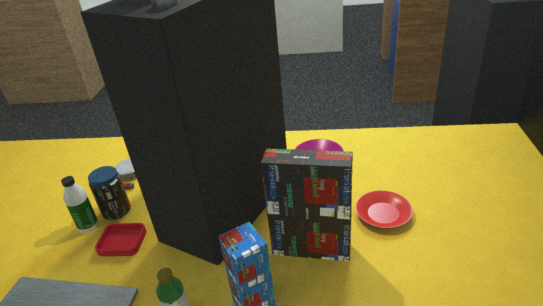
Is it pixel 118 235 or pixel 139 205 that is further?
pixel 139 205

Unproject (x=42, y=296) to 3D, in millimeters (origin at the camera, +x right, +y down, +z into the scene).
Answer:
(-528, 330, 974)

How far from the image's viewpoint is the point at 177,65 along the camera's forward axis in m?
0.743

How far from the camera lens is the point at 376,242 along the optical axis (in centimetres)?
103.3

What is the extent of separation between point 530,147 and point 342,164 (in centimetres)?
78.4

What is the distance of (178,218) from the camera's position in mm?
991

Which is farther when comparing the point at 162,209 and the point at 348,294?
the point at 162,209

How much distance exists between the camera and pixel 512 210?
107.9 cm

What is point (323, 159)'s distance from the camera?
86.4 cm

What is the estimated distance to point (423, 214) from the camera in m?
1.096

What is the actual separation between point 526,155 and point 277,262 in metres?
0.826

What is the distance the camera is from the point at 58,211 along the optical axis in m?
1.242

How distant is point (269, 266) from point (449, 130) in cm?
88.3

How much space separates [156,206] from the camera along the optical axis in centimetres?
101.1

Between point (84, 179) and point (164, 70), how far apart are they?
781mm

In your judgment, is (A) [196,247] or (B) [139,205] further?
(B) [139,205]

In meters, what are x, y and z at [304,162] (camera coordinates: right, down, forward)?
(0.067, 0.019, 0.863)
